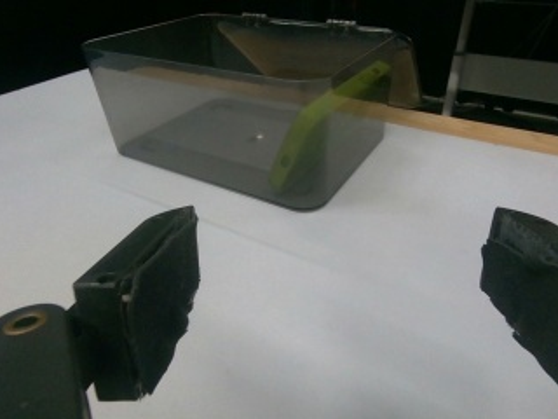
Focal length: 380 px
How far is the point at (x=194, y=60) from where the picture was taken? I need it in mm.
~433 mm.

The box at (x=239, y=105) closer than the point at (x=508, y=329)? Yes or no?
No.

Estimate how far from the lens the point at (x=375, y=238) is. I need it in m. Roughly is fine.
~0.25 m.

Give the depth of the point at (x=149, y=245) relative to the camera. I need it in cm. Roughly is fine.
~8 cm.

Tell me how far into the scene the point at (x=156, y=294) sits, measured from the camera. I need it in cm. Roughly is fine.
~7 cm.

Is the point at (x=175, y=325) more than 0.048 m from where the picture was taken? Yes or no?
Yes.

